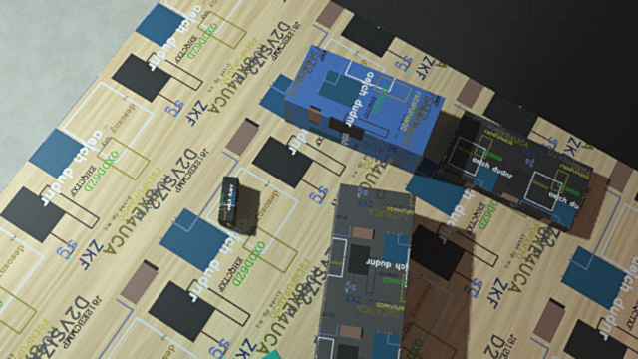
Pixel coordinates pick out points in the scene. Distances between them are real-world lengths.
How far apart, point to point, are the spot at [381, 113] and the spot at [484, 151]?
Approx. 6 inches.
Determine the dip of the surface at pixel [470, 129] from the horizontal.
Approx. 0°.
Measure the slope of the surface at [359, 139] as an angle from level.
Approx. 90°.
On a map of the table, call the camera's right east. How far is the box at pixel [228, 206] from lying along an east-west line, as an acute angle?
Approx. 86°.
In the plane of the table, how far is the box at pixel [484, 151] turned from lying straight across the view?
Approx. 26°.
